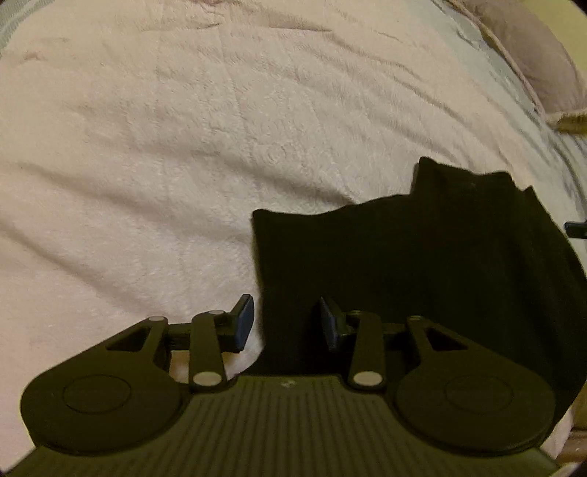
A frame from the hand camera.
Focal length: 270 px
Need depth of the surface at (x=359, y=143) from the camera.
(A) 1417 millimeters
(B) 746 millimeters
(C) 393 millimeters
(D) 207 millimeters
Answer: (D)
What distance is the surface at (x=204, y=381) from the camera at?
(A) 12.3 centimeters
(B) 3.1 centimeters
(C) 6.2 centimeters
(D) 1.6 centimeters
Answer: (C)
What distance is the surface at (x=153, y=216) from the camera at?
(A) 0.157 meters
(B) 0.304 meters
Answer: (A)
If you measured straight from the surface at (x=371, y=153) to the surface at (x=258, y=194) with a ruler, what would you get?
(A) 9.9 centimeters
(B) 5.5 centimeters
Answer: (A)
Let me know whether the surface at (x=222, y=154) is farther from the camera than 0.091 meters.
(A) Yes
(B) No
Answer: (A)
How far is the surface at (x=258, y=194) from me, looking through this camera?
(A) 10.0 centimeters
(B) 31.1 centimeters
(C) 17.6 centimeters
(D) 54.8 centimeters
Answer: (C)
